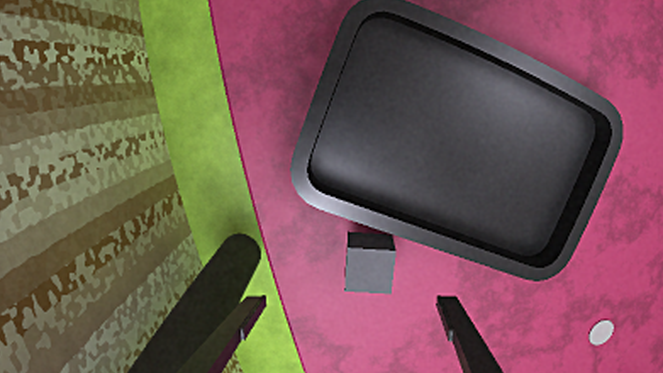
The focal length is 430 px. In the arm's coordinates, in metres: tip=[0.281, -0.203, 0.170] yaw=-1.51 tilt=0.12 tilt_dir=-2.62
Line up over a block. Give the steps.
Block: pixel (370, 263)
Where the gripper would land: (350, 230)
Error right in the image ≈ 0.009 m
Error up in the image ≈ -0.009 m
Image right, in the arm's axes = (cos(yaw), sin(yaw)) = (cos(-1.51), sin(-1.51)) = (0.061, -0.998)
Image up, in the arm's axes = (-sin(yaw), cos(yaw)) = (0.998, 0.061)
Move = error right · image right + error up · image up = 0.009 · (0.061, -0.998) + (-0.009) · (0.998, 0.061) = (-0.008, -0.010) m
New position = tip + move = (0.281, -0.203) + (-0.008, -0.010) = (0.273, -0.213) m
Length of the move = √((-0.008)² + (-0.010)²) = 0.013 m
Lined up already (within 0.02 m)? 0.013 < 0.02, so yes
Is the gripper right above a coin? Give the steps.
Coin: pixel (601, 331)
Where the gripper would land: (350, 230)
Error right in the image ≈ 0.167 m
Error up in the image ≈ -0.077 m
Image right, in the arm's axes = (cos(yaw), sin(yaw)) = (cos(-1.51), sin(-1.51)) = (0.061, -0.998)
Image up, in the arm's axes = (-sin(yaw), cos(yaw)) = (0.998, 0.061)
Move = error right · image right + error up · image up = 0.167 · (0.061, -0.998) + (-0.077) · (0.998, 0.061) = (-0.067, -0.171) m
New position = tip + move = (0.281, -0.203) + (-0.067, -0.171) = (0.214, -0.374) m
Length of the move = √((-0.067)² + (-0.171)²) = 0.184 m
Lined up (within 0.02 m)? 0.184 ≥ 0.02, so no
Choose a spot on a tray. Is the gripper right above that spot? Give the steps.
Tray: pixel (455, 141)
Where the gripper would land: (350, 230)
Error right in the image ≈ 0.054 m
Error up in the image ≈ 0.048 m
Image right, in the arm's axes = (cos(yaw), sin(yaw)) = (cos(-1.51), sin(-1.51)) = (0.061, -0.998)
Image up, in the arm's axes = (-sin(yaw), cos(yaw)) = (0.998, 0.061)
Move = error right · image right + error up · image up = 0.054 · (0.061, -0.998) + 0.048 · (0.998, 0.061) = (0.051, -0.051) m
New position = tip + move = (0.281, -0.203) + (0.051, -0.051) = (0.332, -0.254) m
Length of the move = √(0.051² + (-0.051)²) = 0.072 m
Lined up (within 0.02 m)? 0.072 ≥ 0.02, so no
